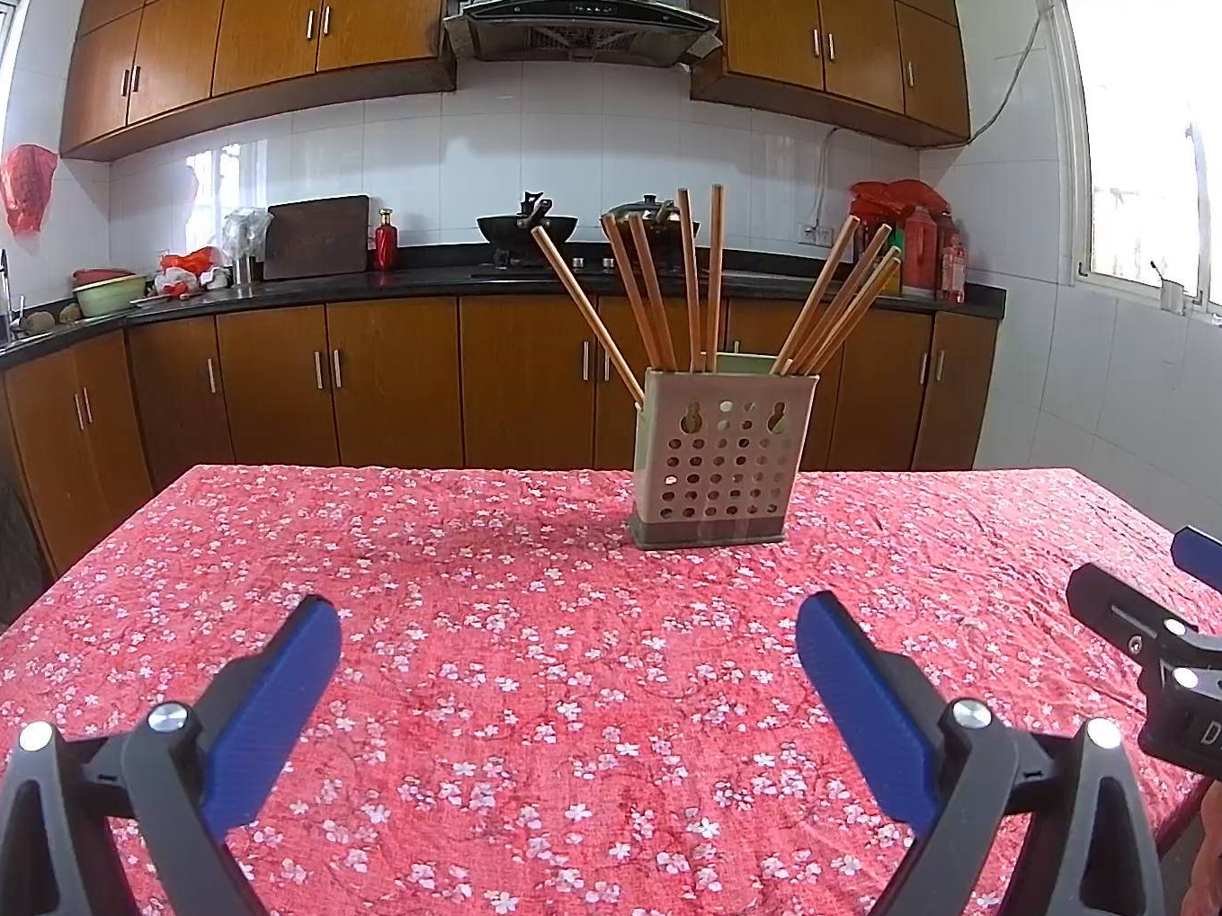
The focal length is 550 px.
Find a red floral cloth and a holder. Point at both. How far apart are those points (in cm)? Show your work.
Red floral cloth: at (570, 779), depth ≈ 22.0 cm
Holder: at (719, 439), depth ≈ 39.1 cm
Gap across the image ≈ 19.1 cm
Depth gap = 39.1 - 22.0 = 17.1 cm
Distance = sqrt(gap across the image^2 + depth gap^2) = sqrt(19.1^2 + 17.1^2) = 25.6 cm
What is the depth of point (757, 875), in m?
0.166
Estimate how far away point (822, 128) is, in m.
1.805
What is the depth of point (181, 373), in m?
1.387
